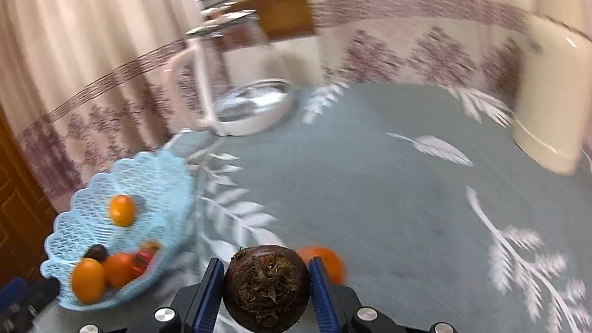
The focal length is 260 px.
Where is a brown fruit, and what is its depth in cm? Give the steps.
Pixel: (267, 284)
Opposite edges: (225, 275), (307, 302)
Apparent size = √((307 - 225)² + (302 - 275)²) = 86 px
Actual size ≈ 3.7 cm
Depth = focal length · actual size / apparent size = 260 · 3.7 / 86 = 11.2 cm
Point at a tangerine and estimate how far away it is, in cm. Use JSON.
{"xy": [122, 207], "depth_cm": 28.8}
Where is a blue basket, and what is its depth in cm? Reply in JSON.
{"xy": [157, 180], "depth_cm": 31.5}
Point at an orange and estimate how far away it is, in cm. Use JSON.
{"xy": [335, 269], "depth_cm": 17.2}
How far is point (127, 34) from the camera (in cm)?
55.9
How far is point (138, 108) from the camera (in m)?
0.673
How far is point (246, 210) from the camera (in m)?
0.276
